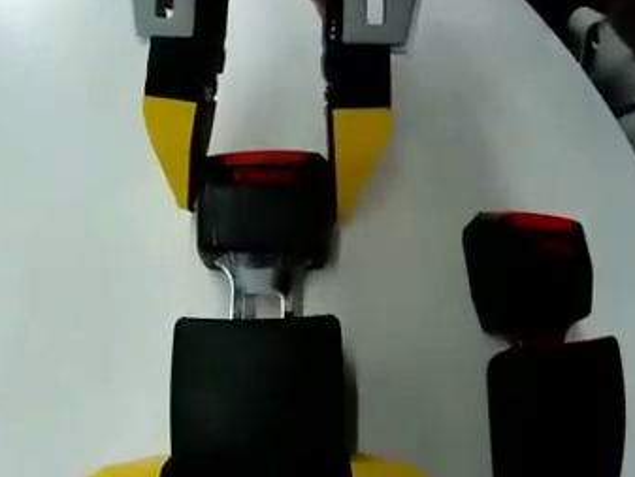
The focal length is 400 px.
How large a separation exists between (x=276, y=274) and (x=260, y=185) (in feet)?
0.10

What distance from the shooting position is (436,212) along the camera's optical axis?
171 millimetres

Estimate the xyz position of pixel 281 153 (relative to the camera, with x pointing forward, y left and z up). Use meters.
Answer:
(0.143, 0.012, 0.031)

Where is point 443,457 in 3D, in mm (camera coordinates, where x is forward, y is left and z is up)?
(122, -48, -75)

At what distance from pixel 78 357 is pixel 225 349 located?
74mm

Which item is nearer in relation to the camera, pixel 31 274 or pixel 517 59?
pixel 31 274

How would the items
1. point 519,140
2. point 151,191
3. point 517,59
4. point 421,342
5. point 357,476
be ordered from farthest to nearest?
point 517,59 → point 519,140 → point 151,191 → point 421,342 → point 357,476

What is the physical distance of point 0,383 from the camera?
0.12 meters

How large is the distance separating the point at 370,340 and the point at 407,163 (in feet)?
0.29

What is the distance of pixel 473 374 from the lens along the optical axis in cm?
13.7

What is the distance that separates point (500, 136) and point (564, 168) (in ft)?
0.14

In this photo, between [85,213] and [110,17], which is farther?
[110,17]

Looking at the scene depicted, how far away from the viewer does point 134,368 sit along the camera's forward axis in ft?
0.42

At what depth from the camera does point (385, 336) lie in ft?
0.47

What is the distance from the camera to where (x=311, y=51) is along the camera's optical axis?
22.6cm

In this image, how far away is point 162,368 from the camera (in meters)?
0.13

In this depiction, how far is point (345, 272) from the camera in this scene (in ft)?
0.51

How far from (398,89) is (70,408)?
22.3 cm

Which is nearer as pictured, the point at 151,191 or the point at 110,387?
the point at 110,387

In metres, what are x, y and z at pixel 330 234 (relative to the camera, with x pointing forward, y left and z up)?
(0.146, -0.005, 0.001)

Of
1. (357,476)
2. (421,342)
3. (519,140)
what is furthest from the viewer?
(519,140)

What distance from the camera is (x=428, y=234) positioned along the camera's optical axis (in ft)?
0.54

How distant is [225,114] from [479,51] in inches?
7.19
